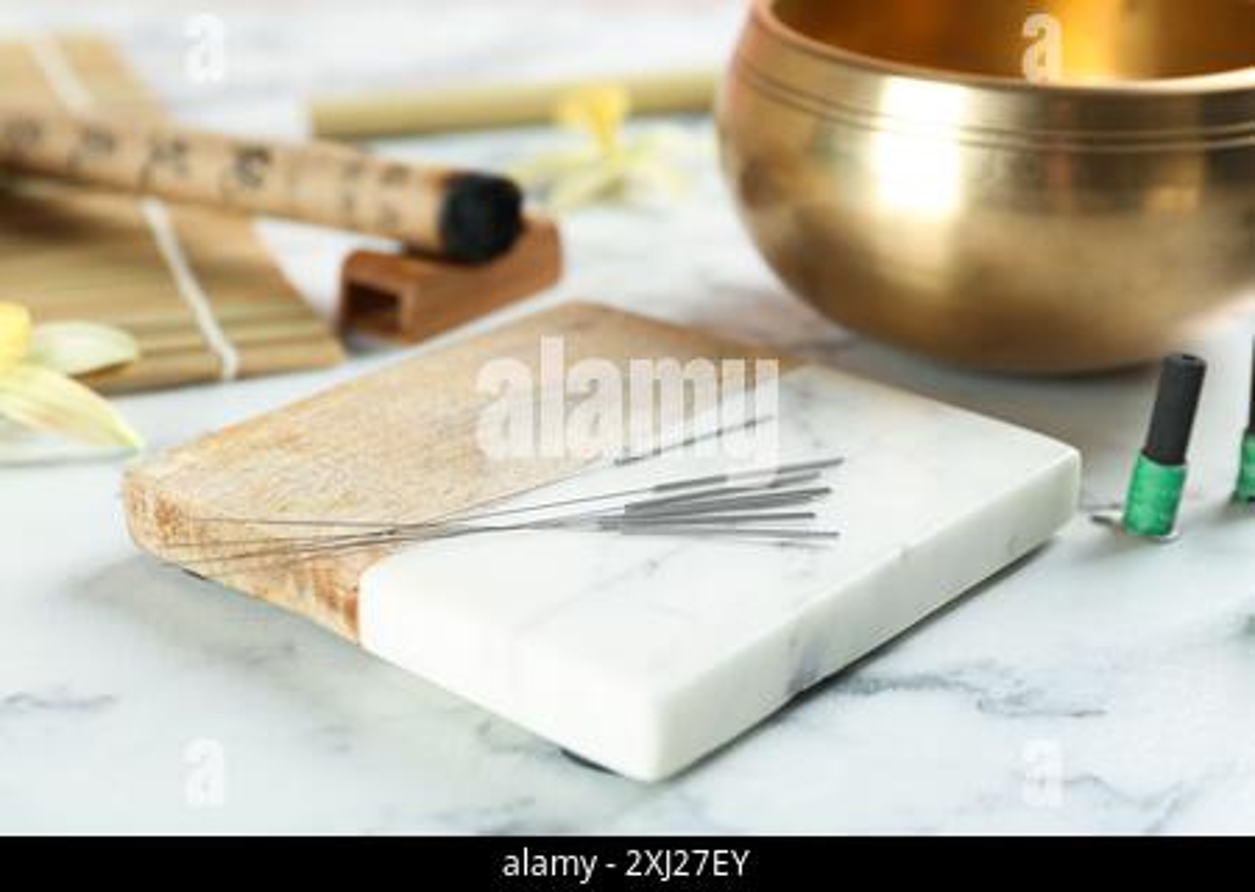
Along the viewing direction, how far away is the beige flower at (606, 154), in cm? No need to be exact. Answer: The depth is 62 cm.
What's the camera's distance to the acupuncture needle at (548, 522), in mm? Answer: The depth is 438 mm.
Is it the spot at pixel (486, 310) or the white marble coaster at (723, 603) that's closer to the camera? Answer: It looks like the white marble coaster at (723, 603) is nearer.
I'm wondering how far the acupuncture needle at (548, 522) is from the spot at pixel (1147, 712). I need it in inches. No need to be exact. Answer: About 4 in.
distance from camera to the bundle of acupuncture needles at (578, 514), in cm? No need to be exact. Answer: Around 44 cm.
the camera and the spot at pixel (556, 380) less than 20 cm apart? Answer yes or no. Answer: No.
